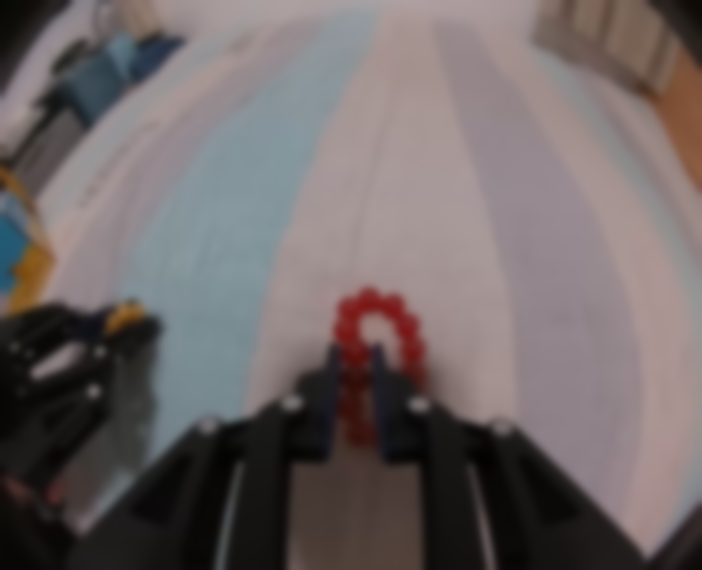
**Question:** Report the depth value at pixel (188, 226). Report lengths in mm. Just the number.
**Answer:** 186

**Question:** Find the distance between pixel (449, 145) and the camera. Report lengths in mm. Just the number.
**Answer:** 232

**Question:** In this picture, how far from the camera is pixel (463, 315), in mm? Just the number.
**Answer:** 149

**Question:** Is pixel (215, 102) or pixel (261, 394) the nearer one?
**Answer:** pixel (261, 394)

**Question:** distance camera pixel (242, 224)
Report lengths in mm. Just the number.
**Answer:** 184

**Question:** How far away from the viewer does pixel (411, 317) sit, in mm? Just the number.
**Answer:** 144

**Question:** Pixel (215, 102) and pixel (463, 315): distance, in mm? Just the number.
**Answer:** 448

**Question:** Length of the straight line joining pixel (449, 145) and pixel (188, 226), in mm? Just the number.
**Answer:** 251

